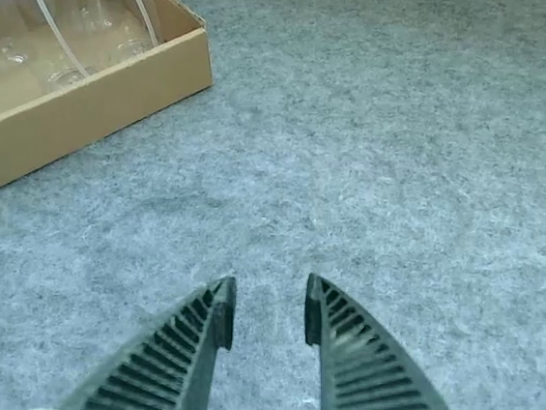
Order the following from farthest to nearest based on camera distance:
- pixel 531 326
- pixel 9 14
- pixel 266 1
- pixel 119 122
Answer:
1. pixel 266 1
2. pixel 9 14
3. pixel 119 122
4. pixel 531 326

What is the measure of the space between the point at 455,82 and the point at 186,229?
19.7cm

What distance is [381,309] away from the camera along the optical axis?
196 mm

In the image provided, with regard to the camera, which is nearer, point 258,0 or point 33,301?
point 33,301

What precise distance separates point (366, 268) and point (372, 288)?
11 mm

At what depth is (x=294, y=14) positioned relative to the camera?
0.339 metres

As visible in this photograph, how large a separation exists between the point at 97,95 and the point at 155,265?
0.101 metres

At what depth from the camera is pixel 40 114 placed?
226 millimetres

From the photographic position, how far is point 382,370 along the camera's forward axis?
0.297 ft

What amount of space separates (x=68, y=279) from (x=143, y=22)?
0.570ft

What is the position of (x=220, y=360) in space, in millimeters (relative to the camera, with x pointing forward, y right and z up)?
(185, -22, -66)

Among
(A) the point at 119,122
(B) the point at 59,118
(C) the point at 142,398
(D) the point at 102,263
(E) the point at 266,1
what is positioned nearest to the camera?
(C) the point at 142,398

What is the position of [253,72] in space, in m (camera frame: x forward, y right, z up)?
(0.298, -0.013, 0.091)

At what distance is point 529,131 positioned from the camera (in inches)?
10.15

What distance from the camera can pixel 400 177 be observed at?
241 mm

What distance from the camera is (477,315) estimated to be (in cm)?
19.4

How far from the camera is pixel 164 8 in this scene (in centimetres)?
28.7

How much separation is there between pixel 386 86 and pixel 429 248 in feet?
0.400

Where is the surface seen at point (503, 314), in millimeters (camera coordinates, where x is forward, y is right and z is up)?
(194, 102, -48)

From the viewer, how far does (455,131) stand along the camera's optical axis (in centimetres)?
26.0

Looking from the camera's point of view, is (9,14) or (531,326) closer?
(531,326)

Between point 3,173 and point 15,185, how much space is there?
0.033ft
